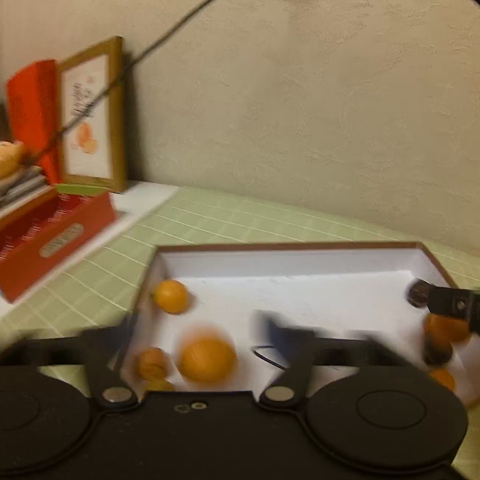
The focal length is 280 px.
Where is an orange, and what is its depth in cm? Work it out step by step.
Pixel: (172, 297)
Edge pixels: (156, 286), (187, 306)
Span in pixels = √((187 − 156)² + (306 − 286)²) = 37 px
Actual span ≈ 3.6 cm
Distance from the camera = focal length × actual span / span in pixels = 280 × 3.6 / 37 = 27.2 cm
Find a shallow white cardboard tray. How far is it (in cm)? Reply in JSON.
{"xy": [348, 290], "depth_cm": 27.6}
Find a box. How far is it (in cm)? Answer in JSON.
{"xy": [30, 240], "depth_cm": 31.4}
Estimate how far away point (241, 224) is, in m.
0.409
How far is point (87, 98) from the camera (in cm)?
52.2
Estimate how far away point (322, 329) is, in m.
0.237
